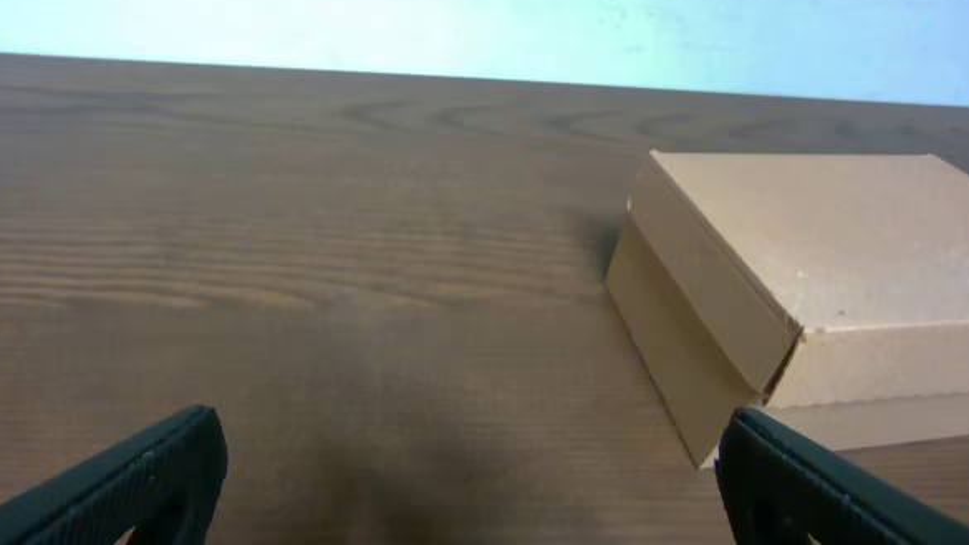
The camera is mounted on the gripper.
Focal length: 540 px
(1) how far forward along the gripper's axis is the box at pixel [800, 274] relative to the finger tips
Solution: 12.2 centimetres
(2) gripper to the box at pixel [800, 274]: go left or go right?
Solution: right
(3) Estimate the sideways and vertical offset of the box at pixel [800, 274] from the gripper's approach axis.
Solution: right 13.7 centimetres, then down 3.4 centimetres
